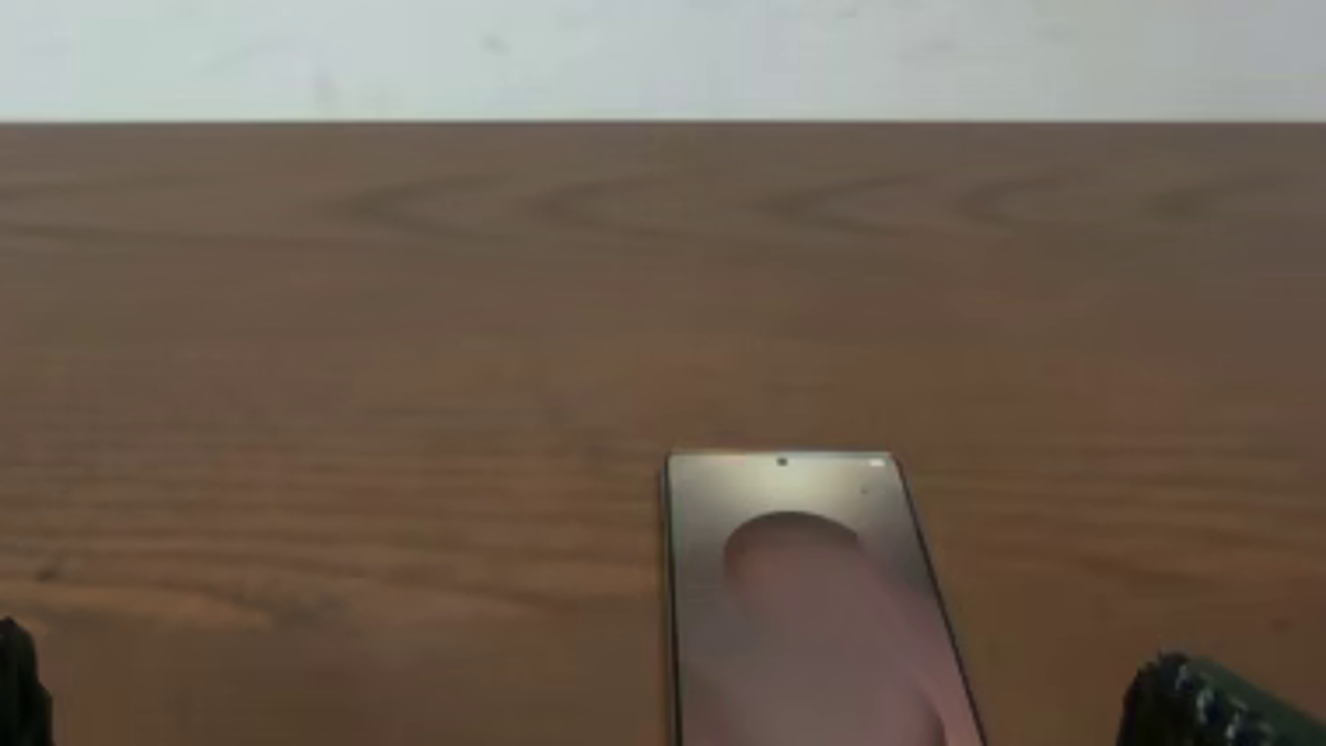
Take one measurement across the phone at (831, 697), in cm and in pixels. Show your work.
True size: about 7.6 cm
Opposite edges: (675, 704), (968, 692)
Size in pixels = sqrt((968 - 675)^2 + (704 - 692)^2) = 293 px
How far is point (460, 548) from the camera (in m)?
0.343
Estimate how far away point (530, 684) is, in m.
0.301
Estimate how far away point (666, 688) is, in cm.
30.2
